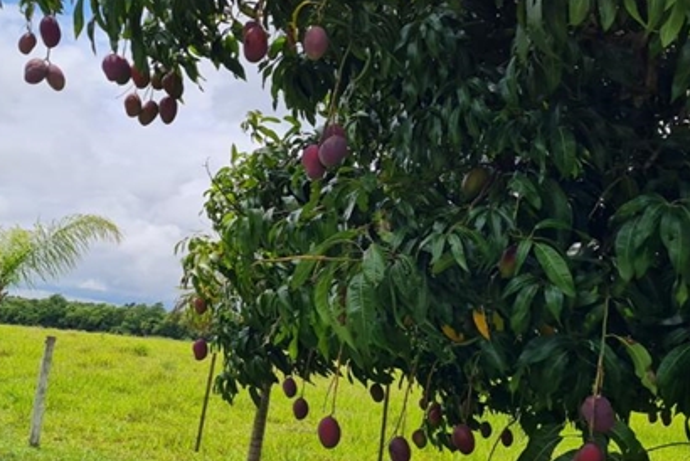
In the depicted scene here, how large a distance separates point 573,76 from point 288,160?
1.71 m

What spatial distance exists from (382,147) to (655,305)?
114 cm

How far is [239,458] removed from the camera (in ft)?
30.8

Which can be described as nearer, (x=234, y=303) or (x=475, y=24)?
(x=475, y=24)

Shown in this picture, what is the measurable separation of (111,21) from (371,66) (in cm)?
82

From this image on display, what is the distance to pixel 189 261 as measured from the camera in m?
5.30

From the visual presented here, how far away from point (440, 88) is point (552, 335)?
0.79 metres

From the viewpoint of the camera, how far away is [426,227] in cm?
253

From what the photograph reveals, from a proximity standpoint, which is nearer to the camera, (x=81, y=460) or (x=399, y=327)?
(x=399, y=327)

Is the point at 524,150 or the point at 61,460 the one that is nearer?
the point at 524,150

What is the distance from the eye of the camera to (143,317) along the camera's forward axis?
106 ft

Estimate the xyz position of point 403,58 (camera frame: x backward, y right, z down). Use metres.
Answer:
(-2.63, 0.17, -0.53)

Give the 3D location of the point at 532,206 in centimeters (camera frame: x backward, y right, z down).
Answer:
(-239, 50, -7)

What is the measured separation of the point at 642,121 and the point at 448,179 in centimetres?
61

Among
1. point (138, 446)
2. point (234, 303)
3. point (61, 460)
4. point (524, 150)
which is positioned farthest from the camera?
point (138, 446)

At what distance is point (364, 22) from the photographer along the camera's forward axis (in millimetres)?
2496

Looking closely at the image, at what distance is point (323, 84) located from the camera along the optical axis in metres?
3.12

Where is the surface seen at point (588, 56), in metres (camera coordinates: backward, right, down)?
(-2.65, 0.73, -0.53)

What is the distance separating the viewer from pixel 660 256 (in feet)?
7.85

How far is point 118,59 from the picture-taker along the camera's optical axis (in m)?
2.78

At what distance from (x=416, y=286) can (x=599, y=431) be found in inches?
21.0

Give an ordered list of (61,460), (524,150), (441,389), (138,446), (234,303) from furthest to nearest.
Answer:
1. (138,446)
2. (61,460)
3. (234,303)
4. (441,389)
5. (524,150)

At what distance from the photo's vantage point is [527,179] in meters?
2.41
